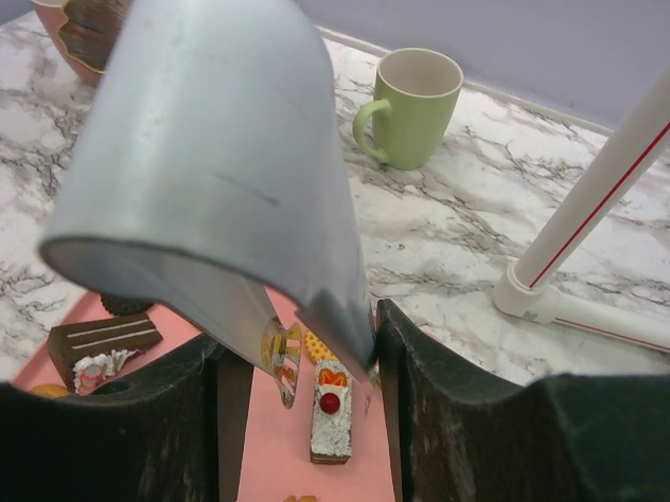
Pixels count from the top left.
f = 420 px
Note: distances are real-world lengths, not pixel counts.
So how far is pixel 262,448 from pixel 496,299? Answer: 22.4 cm.
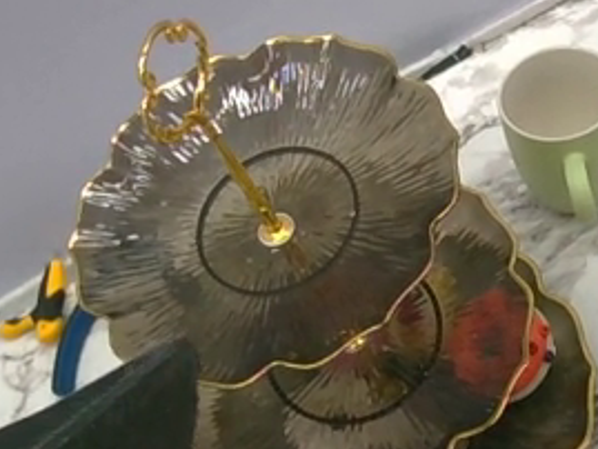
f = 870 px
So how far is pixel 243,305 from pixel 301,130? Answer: 8.8 cm.
